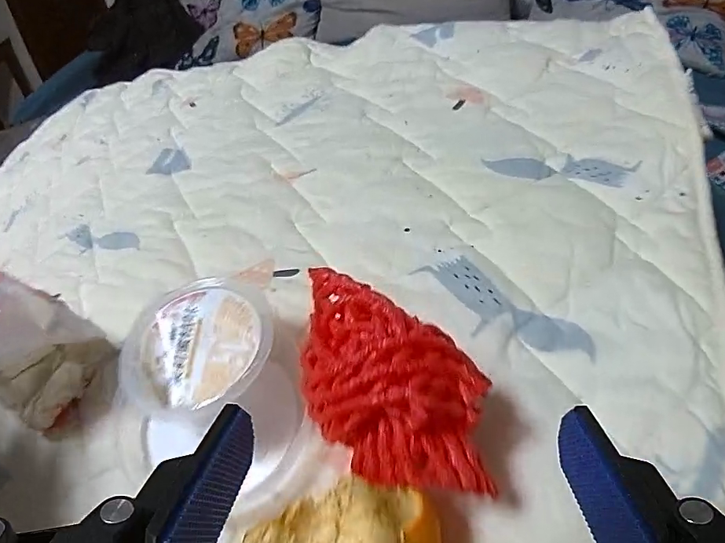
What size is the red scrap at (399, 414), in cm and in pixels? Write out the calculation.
Actual size: about 5.3 cm
Endpoints: (393, 486), (409, 314)
Apparent size = sqrt((409 - 393)^2 + (486 - 314)^2) = 173 px
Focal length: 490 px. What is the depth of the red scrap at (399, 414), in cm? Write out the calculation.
Distance from the camera = focal length * actual size / apparent size = 490 * 5.3 / 173 = 15.0 cm
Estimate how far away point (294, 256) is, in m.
0.258
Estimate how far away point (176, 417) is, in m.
0.165
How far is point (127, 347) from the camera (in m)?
0.182
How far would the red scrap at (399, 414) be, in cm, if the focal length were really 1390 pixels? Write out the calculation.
Distance from the camera = focal length * actual size / apparent size = 1390 * 5.3 / 173 = 42.6 cm
